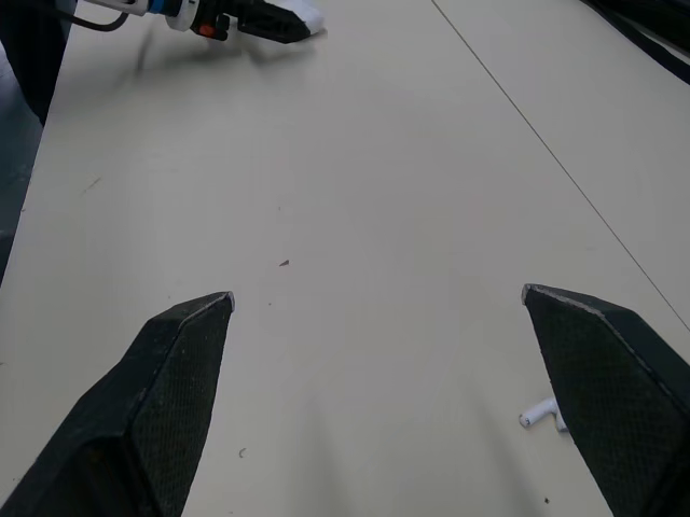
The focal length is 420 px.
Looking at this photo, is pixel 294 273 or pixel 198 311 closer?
pixel 198 311

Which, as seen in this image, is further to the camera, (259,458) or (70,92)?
(70,92)

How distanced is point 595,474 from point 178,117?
1.144 feet

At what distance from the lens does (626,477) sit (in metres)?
0.07

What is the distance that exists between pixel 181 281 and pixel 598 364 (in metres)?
0.22

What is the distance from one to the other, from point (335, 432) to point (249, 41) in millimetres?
370

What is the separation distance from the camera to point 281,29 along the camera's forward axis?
39.4 centimetres

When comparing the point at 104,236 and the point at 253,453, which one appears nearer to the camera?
the point at 253,453

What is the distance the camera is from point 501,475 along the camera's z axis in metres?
0.19

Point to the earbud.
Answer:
(541, 415)

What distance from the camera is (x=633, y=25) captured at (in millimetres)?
468

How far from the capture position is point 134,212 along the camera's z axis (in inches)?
10.74

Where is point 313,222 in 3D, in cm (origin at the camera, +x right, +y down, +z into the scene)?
(-2.3, -2.5, 27.8)

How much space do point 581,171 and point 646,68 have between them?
194mm

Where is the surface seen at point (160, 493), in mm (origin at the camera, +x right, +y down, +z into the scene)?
(-29, 36, 63)

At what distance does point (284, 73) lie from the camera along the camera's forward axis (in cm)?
37.5

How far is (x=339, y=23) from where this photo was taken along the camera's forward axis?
0.43 metres

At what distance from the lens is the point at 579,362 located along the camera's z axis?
0.08 m
